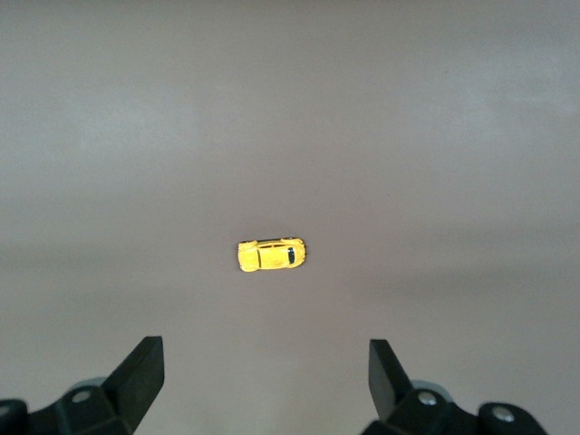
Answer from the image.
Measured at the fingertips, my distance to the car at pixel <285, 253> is 37.0 cm.
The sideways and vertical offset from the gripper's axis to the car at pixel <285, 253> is 0.3 cm right and 3.5 cm down.
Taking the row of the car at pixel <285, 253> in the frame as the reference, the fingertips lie below it.
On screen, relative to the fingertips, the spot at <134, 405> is lower.
